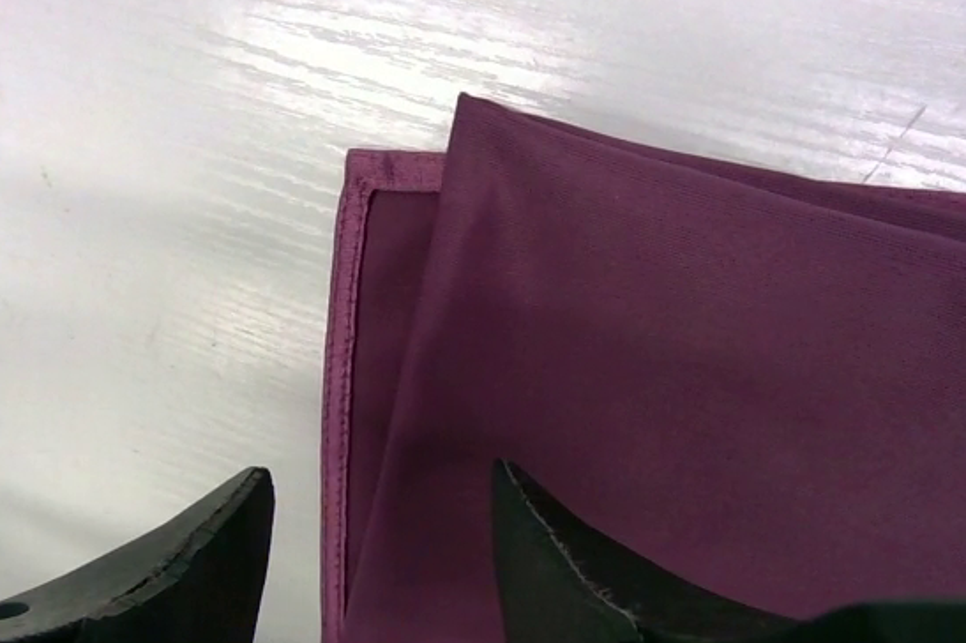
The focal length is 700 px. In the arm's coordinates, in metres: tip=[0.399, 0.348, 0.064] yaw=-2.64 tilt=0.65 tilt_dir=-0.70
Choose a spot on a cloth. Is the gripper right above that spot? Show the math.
Cloth: pixel (712, 350)
Where the gripper would land: (415, 435)
Gap right in the image ≈ 0.066 m
Gap up in the image ≈ 0.025 m
Image right, in the arm's axes = (cos(yaw), sin(yaw)) = (cos(-2.64), sin(-2.64)) = (-0.877, -0.481)
Image up, in the arm's axes = (-sin(yaw), cos(yaw)) = (0.481, -0.877)
Move = gap right · image right + gap up · image up = 0.066 · (-0.877, -0.481) + 0.025 · (0.481, -0.877) = (-0.046, -0.054) m
New position = tip + move = (0.399, 0.348) + (-0.046, -0.054) = (0.353, 0.294) m
Distance to move = √((-0.046)² + (-0.054)²) = 0.071 m
Lined up (within 0.02 m)? 0.071 ≥ 0.02, so no
